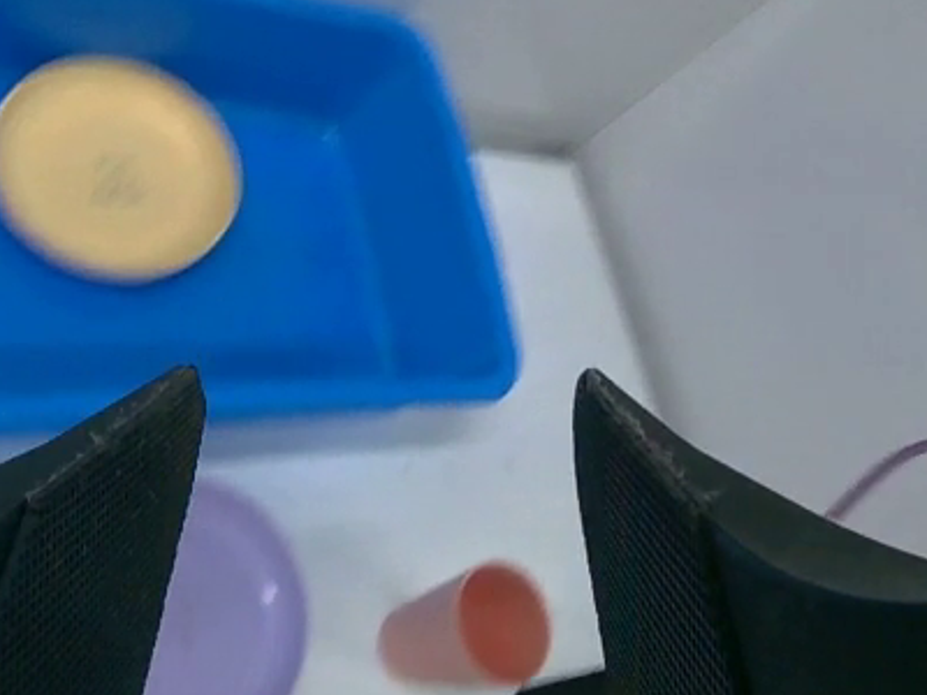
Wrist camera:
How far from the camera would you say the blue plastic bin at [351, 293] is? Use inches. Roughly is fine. Approx. 34 in
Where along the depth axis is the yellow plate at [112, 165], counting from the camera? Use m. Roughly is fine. Approx. 0.76 m
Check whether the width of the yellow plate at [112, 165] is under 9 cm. No
